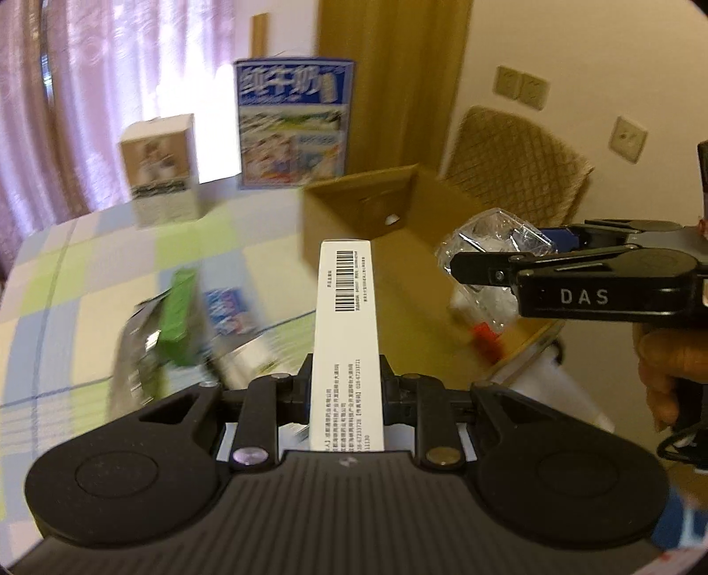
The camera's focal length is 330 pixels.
What's the depth of point (151, 116) in this frame, in m? 1.113 metres from the camera.
From point (252, 279), how far is point (388, 324), in m? Roughly 0.232 metres in a straight line.
Which of point (163, 228) and point (259, 494) is at the greater distance from the camera? Point (163, 228) is the more distant one.
How long would a straight line from point (161, 157) to point (259, 494) be, in m? My estimate is 0.575 metres.
How far is point (161, 157) from me, looking through this camera, in m? It's roughly 0.469 metres from the lens.
How far back from the lens is point (252, 279), in m? About 0.478 metres from the camera.
